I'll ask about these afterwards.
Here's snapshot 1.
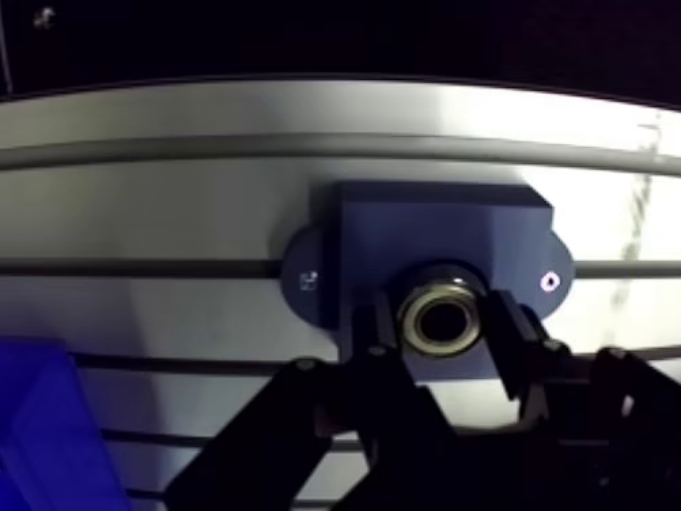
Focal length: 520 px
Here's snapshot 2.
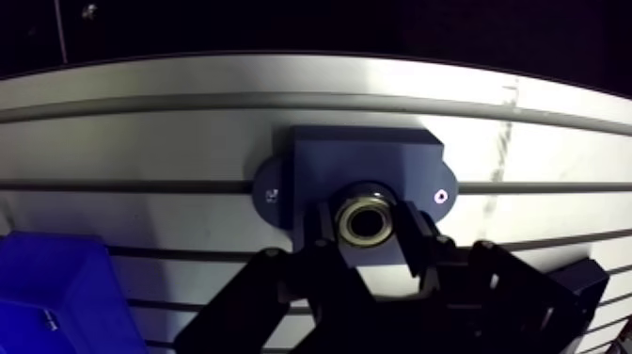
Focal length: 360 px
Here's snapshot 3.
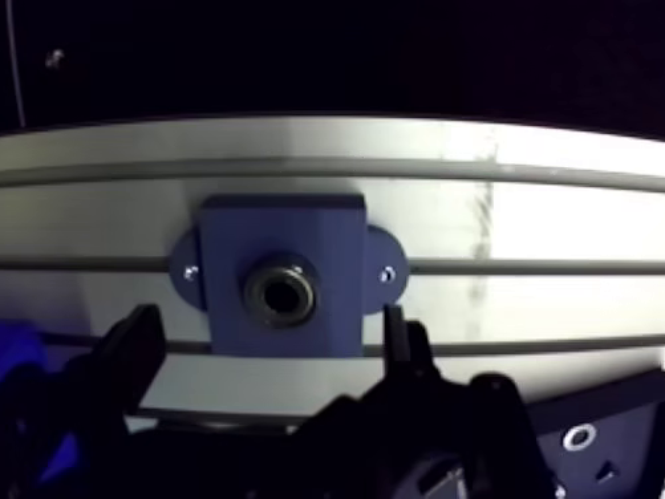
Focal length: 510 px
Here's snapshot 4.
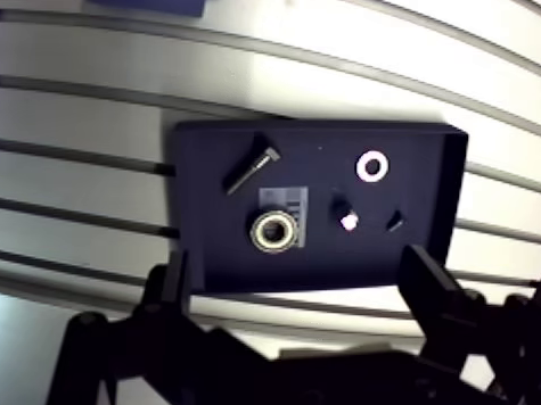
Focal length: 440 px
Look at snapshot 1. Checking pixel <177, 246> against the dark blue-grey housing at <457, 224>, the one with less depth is the dark blue-grey housing at <457, 224>.
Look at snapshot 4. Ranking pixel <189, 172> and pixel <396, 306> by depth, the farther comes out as pixel <396, 306>.
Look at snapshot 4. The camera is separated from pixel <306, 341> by 0.379 meters.
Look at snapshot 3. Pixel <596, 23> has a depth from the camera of 0.998 meters.
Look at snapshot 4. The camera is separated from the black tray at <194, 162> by 0.302 meters.
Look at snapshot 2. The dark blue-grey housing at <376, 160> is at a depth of 0.173 meters.
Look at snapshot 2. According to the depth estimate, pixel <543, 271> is 0.248 meters from the camera.
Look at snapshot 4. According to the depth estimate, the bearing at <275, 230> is 0.330 meters from the camera.
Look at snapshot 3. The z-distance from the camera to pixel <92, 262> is 0.262 meters.
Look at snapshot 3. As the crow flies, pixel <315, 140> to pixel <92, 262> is 0.142 meters.
